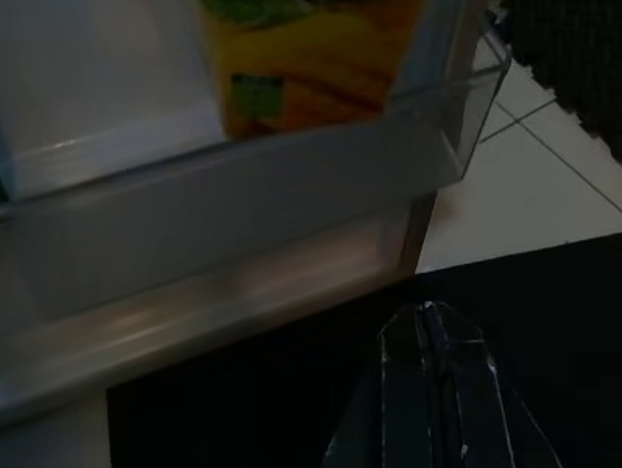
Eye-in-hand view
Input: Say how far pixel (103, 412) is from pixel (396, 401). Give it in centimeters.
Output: 61 cm
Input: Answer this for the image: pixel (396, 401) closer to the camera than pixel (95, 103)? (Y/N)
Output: Y
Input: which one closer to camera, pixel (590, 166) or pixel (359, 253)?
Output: pixel (359, 253)
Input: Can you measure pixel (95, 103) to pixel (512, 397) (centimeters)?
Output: 36 cm
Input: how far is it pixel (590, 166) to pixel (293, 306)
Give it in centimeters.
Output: 46 cm
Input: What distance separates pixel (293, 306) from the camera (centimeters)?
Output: 67 cm
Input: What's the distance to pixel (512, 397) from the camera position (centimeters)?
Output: 8 cm
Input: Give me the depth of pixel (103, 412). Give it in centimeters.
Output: 63 cm
